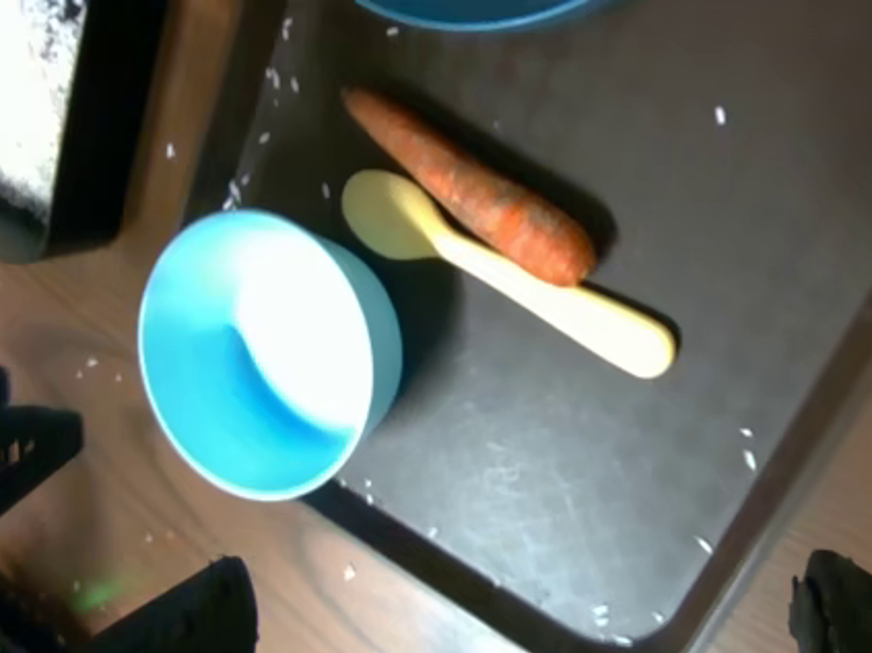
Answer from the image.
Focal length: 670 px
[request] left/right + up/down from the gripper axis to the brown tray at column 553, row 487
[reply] The gripper should go 1.6 centimetres to the right and 9.3 centimetres down.
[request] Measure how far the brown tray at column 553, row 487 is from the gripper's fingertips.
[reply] 19.1 centimetres.
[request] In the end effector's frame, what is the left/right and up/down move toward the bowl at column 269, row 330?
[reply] The in-plane displacement from the gripper axis to the bowl at column 269, row 330 amounts to 11.8 centimetres to the left and 4.5 centimetres down.
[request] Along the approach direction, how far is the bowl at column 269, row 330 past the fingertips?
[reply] Approximately 22.6 centimetres.
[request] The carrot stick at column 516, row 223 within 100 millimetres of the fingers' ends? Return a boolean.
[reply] false
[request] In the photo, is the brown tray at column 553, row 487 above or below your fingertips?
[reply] In the photo, the brown tray at column 553, row 487 is above the fingertips.
